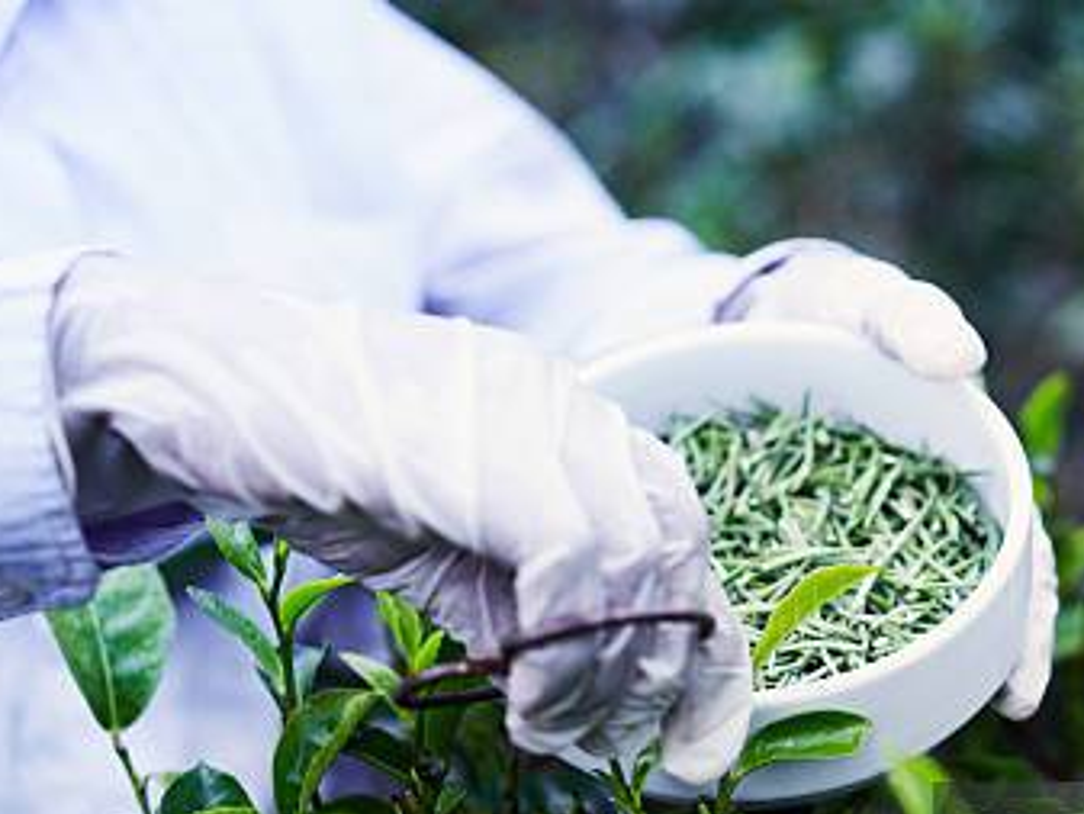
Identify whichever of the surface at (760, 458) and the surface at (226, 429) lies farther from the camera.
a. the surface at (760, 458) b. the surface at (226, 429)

a

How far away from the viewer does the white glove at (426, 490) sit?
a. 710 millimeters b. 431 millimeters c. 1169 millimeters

a

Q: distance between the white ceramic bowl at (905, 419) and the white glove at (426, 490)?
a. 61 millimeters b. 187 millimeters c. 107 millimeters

b

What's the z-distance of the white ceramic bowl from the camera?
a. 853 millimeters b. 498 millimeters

a

